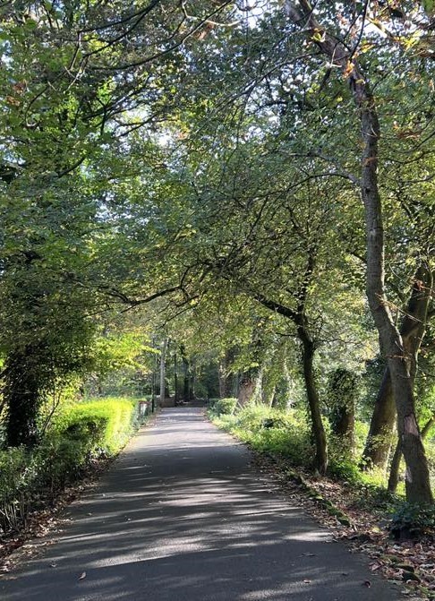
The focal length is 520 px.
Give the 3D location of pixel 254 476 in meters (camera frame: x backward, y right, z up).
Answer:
(-12.09, 0.87, -4.11)

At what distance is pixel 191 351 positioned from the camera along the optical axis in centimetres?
1877

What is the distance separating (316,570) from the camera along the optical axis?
5473 mm

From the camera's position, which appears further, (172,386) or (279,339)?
(172,386)

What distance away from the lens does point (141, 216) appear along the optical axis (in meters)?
8.81

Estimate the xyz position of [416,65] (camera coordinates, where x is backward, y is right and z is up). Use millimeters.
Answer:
(-5969, 2305, 2714)

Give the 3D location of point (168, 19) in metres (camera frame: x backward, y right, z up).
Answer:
(-7.11, -0.67, 3.88)

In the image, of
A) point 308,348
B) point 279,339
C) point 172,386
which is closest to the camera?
point 308,348

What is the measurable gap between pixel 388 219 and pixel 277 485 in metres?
6.00

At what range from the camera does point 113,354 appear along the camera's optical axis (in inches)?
535

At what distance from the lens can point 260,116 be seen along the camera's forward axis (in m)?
8.80

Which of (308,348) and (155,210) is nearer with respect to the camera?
(155,210)

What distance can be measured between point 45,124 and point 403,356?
6521 millimetres

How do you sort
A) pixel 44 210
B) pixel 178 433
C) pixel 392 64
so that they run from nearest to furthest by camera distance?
1. pixel 392 64
2. pixel 44 210
3. pixel 178 433

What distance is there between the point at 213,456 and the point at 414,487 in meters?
9.68

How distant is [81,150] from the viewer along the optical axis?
9.09m

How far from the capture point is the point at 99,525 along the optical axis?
7914 millimetres

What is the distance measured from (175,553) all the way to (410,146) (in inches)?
258

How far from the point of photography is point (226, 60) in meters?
7.86

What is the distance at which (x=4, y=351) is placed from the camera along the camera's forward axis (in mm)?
10375

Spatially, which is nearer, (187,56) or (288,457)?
(187,56)

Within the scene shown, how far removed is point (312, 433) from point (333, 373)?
253 centimetres

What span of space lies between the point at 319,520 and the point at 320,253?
537cm
